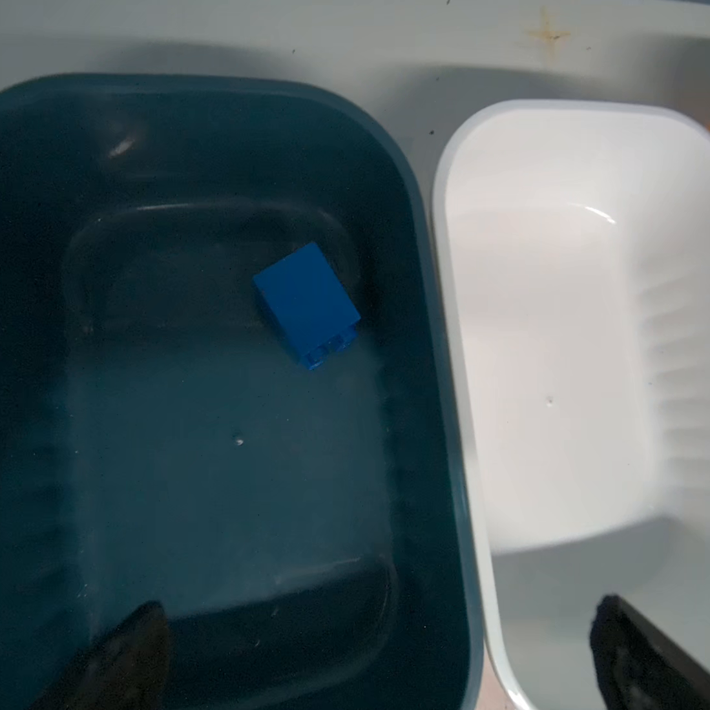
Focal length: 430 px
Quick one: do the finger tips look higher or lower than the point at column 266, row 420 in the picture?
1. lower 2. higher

1. lower

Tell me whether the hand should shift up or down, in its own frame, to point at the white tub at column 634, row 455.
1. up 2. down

2. down

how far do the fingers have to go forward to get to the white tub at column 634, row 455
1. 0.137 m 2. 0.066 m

1. 0.137 m

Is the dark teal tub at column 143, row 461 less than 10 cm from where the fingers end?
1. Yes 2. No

2. No

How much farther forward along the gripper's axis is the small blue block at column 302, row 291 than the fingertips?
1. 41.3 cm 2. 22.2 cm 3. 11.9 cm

3. 11.9 cm

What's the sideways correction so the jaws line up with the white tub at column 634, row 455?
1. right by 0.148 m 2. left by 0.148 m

1. right by 0.148 m

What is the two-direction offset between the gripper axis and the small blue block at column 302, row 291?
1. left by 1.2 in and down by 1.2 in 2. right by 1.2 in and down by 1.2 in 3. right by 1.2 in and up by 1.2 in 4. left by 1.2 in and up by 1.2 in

4. left by 1.2 in and up by 1.2 in

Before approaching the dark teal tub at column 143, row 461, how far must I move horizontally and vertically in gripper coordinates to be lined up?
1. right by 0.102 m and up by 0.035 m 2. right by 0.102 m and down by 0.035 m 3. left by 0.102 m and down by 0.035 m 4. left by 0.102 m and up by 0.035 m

3. left by 0.102 m and down by 0.035 m

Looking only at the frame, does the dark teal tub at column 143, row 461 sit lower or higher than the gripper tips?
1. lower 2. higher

2. higher

